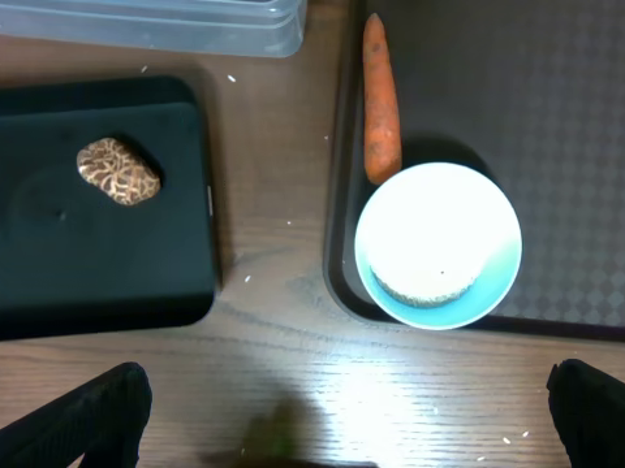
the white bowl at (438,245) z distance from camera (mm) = 336
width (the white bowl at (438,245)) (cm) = 12.1
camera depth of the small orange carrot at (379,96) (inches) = 12.8
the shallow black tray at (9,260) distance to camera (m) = 0.348
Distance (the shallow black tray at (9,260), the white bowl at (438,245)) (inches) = 13.9
